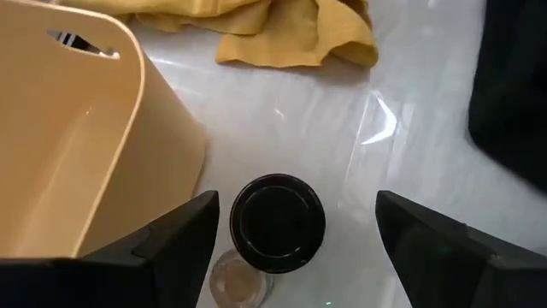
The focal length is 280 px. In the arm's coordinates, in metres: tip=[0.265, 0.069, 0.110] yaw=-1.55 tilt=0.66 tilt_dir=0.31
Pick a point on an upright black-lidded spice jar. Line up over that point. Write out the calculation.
Upright black-lidded spice jar: pixel (278, 224)
Going straight down, the gripper lands at: (305, 208)
Gap right in the image ≈ -0.012 m
Gap up in the image ≈ -0.007 m
Image right, in the arm's axes = (cos(yaw), sin(yaw)) = (cos(-1.55), sin(-1.55)) = (0.021, -1.000)
Image up, in the arm's axes = (-sin(yaw), cos(yaw)) = (1.000, 0.021)
Move = gap right × image right + gap up × image up = -0.012 × (0.021, -1.000) + (-0.007) × (1.000, 0.021) = (-0.007, 0.012) m
New position = tip + move = (0.265, 0.069) + (-0.007, 0.012) = (0.258, 0.081) m
Distance to move = √((-0.007)² + 0.012²) = 0.014 m
Lined up to begin with (within 0.02 m)? 0.014 < 0.02, so yes
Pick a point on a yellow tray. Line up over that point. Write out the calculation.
Yellow tray: pixel (69, 146)
Going straight down, the gripper lands at: (305, 208)
Gap right in the image ≈ -0.244 m
Gap up in the image ≈ 0.072 m
Image right, in the arm's axes = (cos(yaw), sin(yaw)) = (cos(-1.55), sin(-1.55)) = (0.021, -1.000)
Image up, in the arm's axes = (-sin(yaw), cos(yaw)) = (1.000, 0.021)
Move = gap right × image right + gap up × image up = -0.244 × (0.021, -1.000) + 0.072 × (1.000, 0.021) = (0.067, 0.246) m
New position = tip + move = (0.265, 0.069) + (0.067, 0.246) = (0.332, 0.315) m
Distance to move = √(0.067² + 0.246²) = 0.255 m
Lined up to begin with (within 0.02 m)? 0.255 ≥ 0.02, so no
